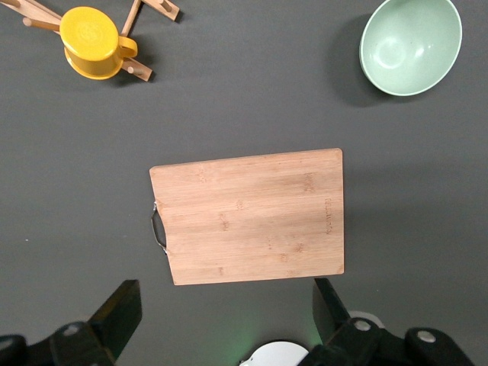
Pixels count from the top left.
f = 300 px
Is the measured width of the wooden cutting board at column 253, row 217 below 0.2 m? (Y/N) N
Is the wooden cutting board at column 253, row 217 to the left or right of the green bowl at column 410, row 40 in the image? left
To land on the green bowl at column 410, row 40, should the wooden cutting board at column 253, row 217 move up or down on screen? up
